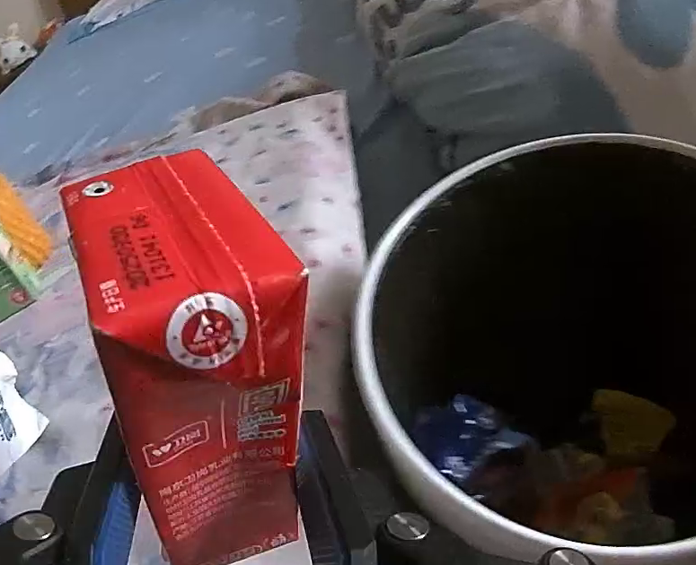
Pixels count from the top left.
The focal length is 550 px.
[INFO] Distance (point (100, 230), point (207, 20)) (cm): 128
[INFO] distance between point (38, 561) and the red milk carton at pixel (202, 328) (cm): 4
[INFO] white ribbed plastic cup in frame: No.
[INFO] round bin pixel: (368, 373)
